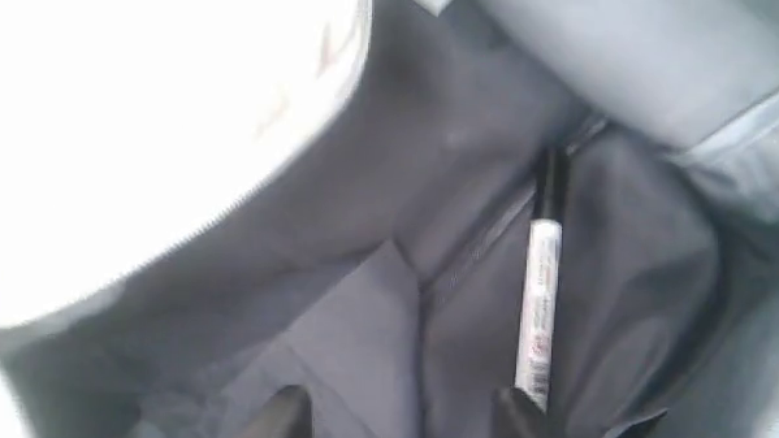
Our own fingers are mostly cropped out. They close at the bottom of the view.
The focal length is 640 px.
Query: How far to the left or right of where the gripper is pointing is the white marker at (540, 298)?
Result: 56 mm right
Query: What forward distance along the tool axis separates the fingertips from the white marker at (540, 298)?
Result: 132 mm
